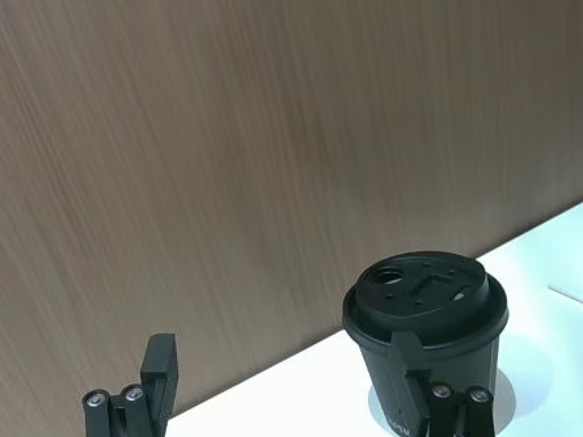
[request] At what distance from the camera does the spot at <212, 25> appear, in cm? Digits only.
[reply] 33.9
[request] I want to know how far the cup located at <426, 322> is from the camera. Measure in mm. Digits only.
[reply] 264
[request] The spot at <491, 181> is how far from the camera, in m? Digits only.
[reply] 0.494
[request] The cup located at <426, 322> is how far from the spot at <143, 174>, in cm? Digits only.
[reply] 20.2
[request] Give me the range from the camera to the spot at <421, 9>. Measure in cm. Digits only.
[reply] 41.1
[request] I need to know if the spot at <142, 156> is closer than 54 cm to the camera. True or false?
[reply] true
